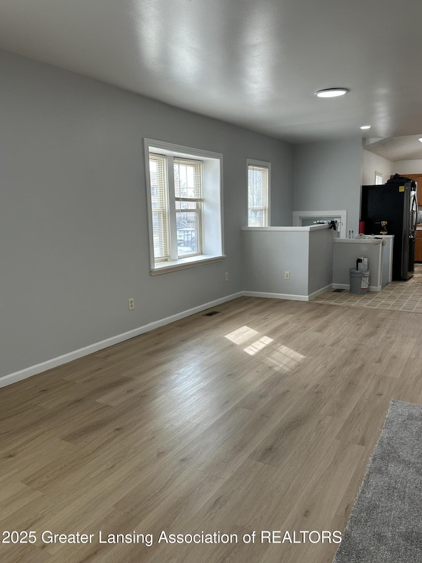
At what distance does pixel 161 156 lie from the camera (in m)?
4.96

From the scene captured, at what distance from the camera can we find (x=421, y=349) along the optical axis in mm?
3865

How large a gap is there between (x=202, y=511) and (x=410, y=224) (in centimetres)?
727

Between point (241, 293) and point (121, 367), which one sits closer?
point (121, 367)

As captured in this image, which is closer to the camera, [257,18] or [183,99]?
[257,18]

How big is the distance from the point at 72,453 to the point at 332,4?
296 centimetres

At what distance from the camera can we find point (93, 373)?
3498mm

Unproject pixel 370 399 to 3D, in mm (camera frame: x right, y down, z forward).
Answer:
(1082, 802, 2902)

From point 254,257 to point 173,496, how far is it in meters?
4.68

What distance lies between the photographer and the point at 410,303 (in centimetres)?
576

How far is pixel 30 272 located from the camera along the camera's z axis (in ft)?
11.1

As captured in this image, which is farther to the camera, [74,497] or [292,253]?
[292,253]

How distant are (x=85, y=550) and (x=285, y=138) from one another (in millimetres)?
6870

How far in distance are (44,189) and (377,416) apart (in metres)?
2.96

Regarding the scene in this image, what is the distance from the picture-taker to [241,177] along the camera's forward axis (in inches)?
248

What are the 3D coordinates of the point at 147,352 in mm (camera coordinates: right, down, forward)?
(-595, 660, 3992)

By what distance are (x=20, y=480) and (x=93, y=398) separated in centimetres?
94

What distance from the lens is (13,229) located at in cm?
323

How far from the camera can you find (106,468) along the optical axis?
2.20 metres

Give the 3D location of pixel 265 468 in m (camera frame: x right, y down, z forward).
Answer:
(0.28, 0.95, 2.16)

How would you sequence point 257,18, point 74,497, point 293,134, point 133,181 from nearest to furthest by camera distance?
point 74,497 < point 257,18 < point 133,181 < point 293,134

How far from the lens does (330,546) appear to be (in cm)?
166

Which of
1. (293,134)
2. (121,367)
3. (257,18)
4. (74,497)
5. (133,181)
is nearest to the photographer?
(74,497)
